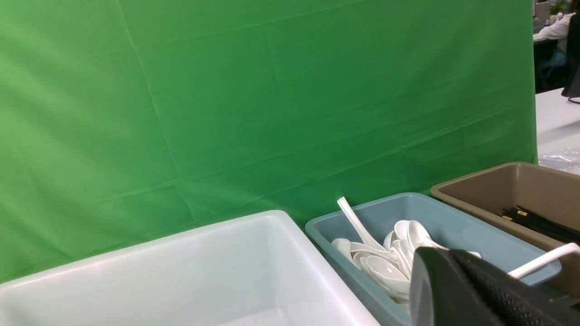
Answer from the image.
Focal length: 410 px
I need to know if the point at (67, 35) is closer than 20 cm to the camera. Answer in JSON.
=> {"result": false}
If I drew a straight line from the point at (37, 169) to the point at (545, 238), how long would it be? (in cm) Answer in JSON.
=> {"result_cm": 68.2}
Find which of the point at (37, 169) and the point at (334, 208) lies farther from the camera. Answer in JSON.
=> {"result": "point at (334, 208)"}
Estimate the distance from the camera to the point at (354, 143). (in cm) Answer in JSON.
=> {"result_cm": 69.9}
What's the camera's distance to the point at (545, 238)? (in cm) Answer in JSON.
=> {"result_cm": 56.3}
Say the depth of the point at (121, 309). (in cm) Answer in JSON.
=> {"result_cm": 56.4}
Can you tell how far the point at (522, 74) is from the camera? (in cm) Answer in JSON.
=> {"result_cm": 81.1}
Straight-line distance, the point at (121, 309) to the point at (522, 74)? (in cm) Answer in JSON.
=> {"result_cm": 82.3}
